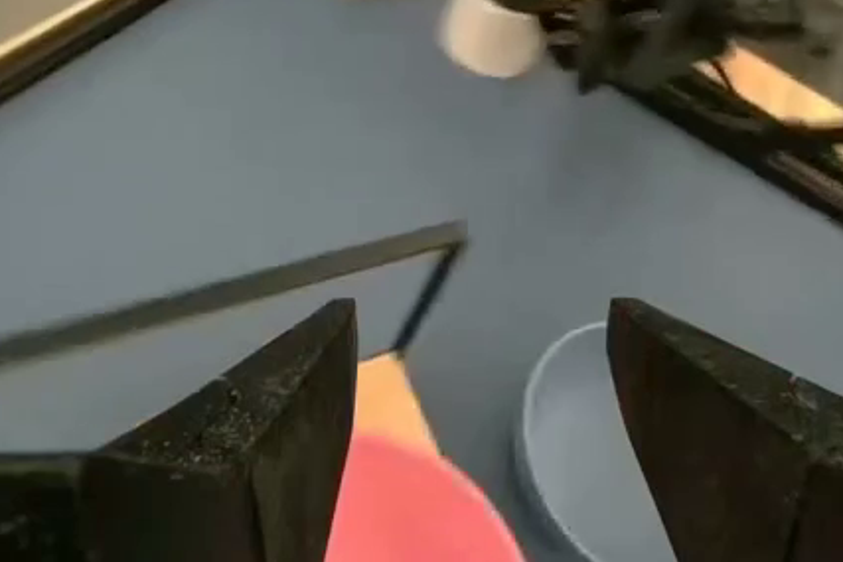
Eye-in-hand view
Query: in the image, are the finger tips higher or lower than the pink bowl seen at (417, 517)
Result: higher
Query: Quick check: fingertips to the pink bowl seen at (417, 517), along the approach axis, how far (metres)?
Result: 0.171
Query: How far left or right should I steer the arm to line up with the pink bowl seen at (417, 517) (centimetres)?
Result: 1.5 to the left
